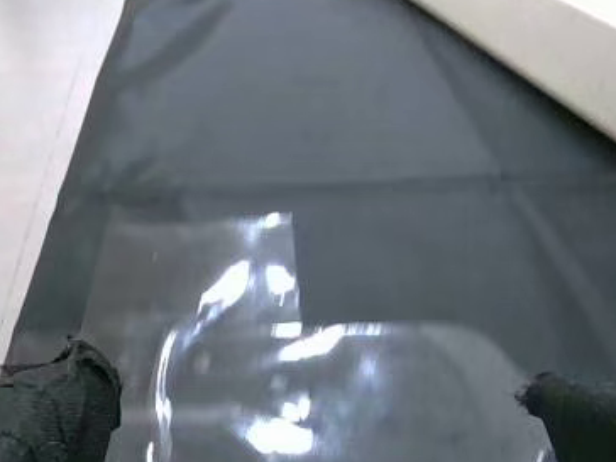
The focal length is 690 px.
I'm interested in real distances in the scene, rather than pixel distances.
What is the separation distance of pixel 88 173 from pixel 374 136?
0.351ft

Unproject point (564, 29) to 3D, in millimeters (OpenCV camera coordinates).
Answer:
(103, -80, 286)

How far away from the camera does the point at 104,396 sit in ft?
0.309

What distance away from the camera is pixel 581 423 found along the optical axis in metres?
0.087

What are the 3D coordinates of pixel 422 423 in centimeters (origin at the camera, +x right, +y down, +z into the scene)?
(2.6, 4.4, 15.3)

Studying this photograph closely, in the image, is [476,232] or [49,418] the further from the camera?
[476,232]

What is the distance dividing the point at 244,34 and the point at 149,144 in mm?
110

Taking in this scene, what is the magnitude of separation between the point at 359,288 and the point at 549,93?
151 millimetres

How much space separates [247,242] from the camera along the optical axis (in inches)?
8.34

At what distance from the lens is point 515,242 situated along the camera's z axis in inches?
8.31

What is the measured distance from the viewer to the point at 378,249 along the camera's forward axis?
0.684ft

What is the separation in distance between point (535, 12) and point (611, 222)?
120mm

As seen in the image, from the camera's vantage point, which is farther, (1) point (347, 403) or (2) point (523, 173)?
(2) point (523, 173)

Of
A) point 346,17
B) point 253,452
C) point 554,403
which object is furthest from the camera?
point 346,17

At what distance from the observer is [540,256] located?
20.6cm

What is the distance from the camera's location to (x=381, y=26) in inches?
13.97

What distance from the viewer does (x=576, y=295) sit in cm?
19.1

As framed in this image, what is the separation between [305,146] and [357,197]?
0.039 m

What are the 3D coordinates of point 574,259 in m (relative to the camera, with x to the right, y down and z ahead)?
(0.079, 0.009, 0.204)

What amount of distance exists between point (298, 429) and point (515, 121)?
171mm

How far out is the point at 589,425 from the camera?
8.5 cm

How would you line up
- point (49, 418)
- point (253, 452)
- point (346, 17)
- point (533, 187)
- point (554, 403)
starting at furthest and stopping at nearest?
point (346, 17), point (533, 187), point (253, 452), point (554, 403), point (49, 418)

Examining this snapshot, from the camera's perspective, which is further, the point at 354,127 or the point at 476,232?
the point at 354,127
